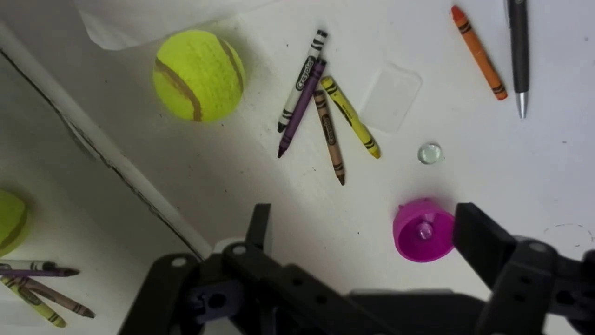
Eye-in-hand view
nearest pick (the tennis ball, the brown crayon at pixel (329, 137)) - The tennis ball.
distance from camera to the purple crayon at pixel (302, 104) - 0.278 m.
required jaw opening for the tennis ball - 0.058 m.
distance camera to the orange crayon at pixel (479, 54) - 0.263 m.
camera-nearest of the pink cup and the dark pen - The dark pen.
